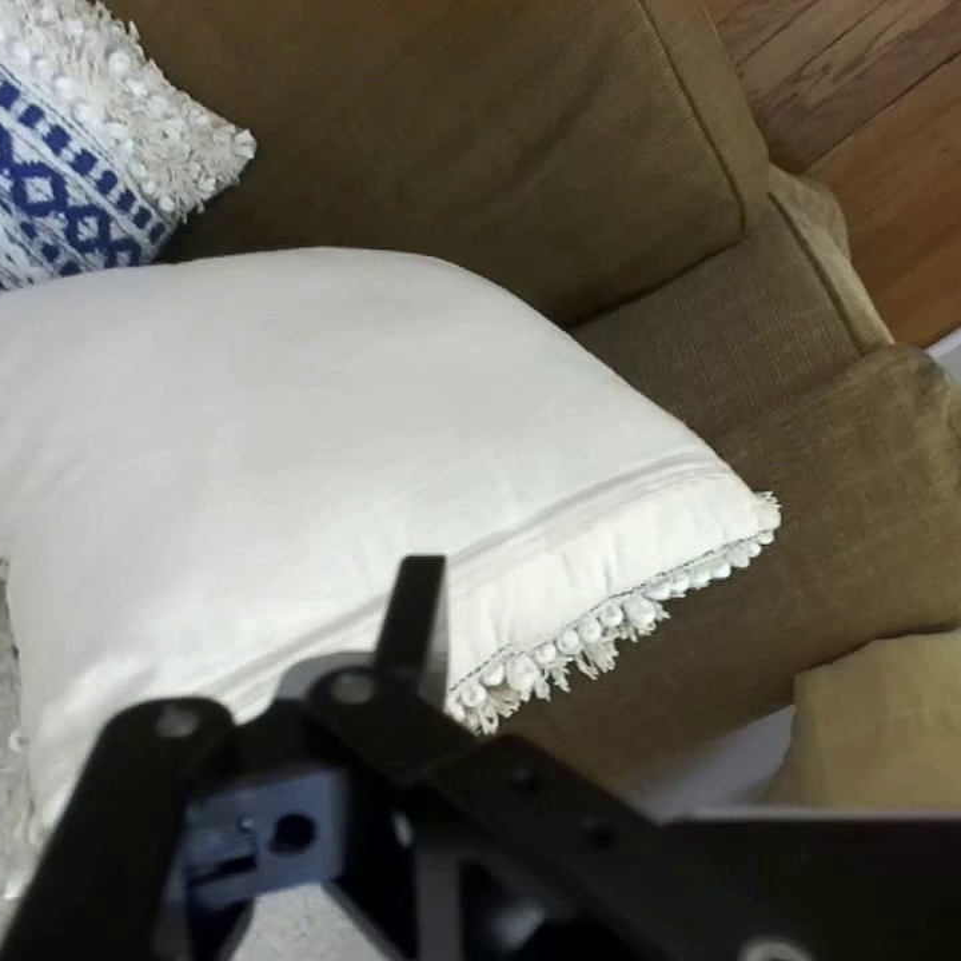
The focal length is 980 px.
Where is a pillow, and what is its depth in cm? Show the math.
Position in the image: (307, 415)
Edge pixels: (3, 561), (679, 422)
Size in the image = √((679 − 3)² + (561 − 422)²) = 690 px
Physical size ≈ 41.9 cm
Depth = focal length × physical size ÷ size in the image = 980 × 41.9 ÷ 690 = 59.5 cm
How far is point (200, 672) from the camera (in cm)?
46.8
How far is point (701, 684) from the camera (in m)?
0.755
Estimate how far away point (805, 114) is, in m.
1.226
